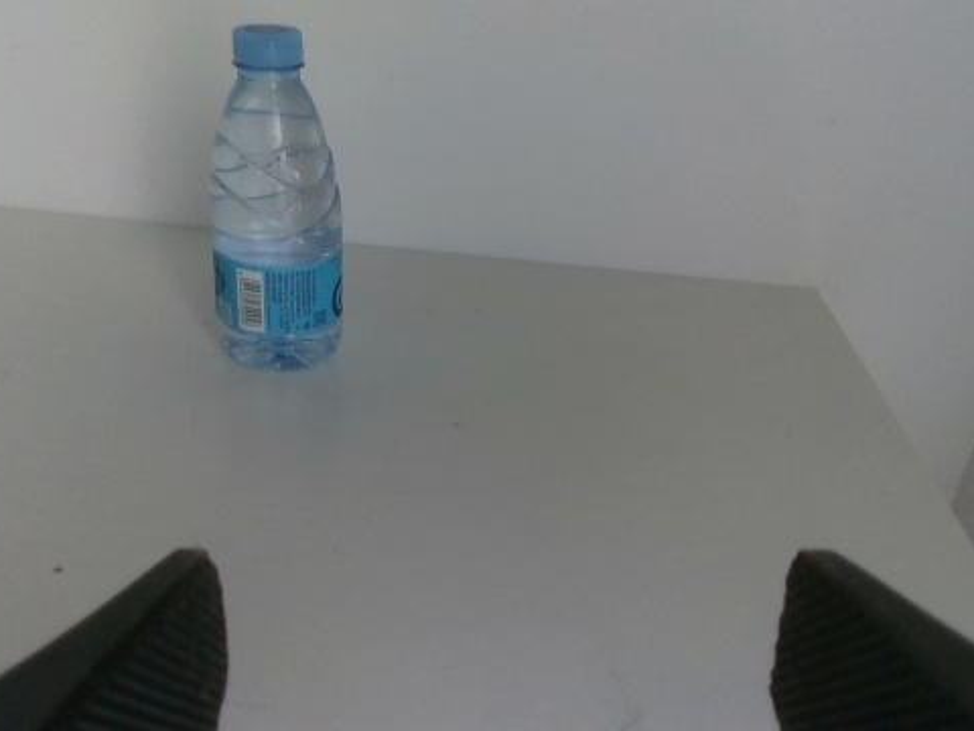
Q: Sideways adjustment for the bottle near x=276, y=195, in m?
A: Left 0.096 metres
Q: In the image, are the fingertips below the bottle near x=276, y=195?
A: Yes
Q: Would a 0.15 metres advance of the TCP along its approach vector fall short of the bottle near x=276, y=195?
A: Yes
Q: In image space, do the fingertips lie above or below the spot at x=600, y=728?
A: Above
